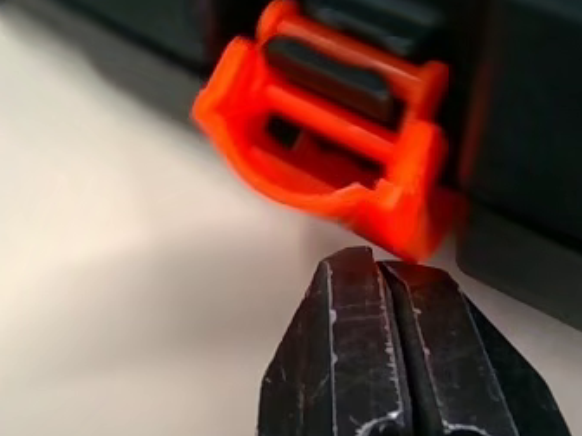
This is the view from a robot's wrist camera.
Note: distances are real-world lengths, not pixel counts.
**Determine the distance from the spot at (333, 83) to the spot at (156, 414).**
6.0 centimetres

**the depth at the spot at (156, 414)?**
10.8 centimetres

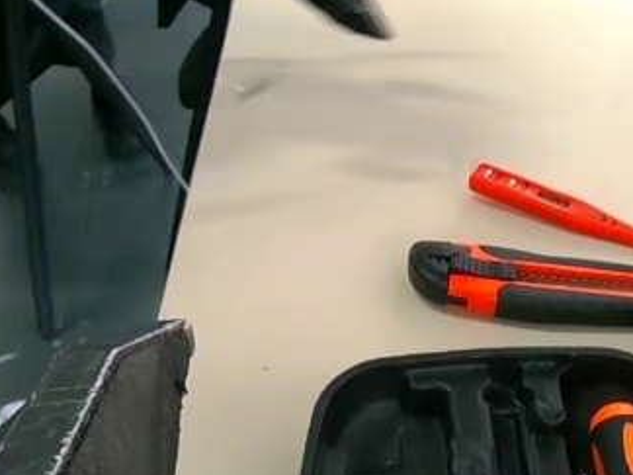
**Determine the distance from the spot at (264, 368) to the spot at (632, 432).**
15.5 centimetres

**the depth at the spot at (264, 368)?**
33.9 centimetres

